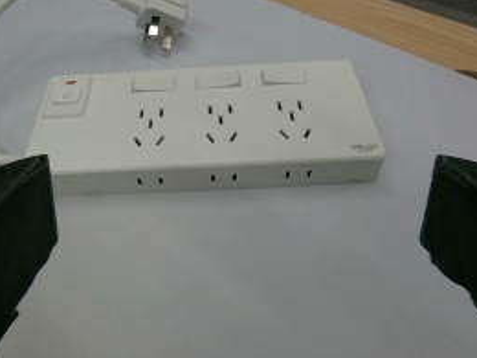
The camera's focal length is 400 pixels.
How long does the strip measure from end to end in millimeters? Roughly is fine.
212

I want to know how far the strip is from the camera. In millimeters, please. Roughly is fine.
243

